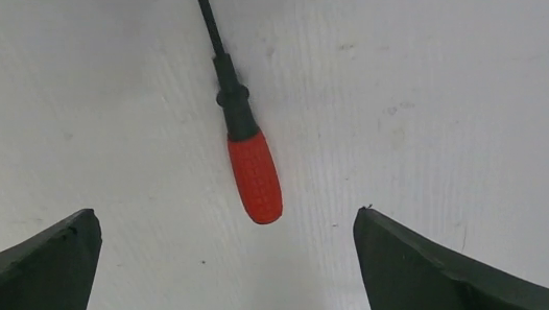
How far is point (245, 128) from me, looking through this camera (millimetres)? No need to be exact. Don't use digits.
Two hundred twenty-eight millimetres
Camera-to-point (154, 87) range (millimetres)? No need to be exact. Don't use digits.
Two hundred nineteen millimetres
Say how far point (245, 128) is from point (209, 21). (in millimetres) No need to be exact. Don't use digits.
Fifty-six millimetres
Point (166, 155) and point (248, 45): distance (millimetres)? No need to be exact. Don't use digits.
Seventy-six millimetres
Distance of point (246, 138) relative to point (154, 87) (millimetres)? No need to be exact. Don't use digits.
Fifty-two millimetres
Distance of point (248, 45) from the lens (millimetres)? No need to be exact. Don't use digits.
Two hundred fourteen millimetres
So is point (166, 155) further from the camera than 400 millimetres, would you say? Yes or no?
No
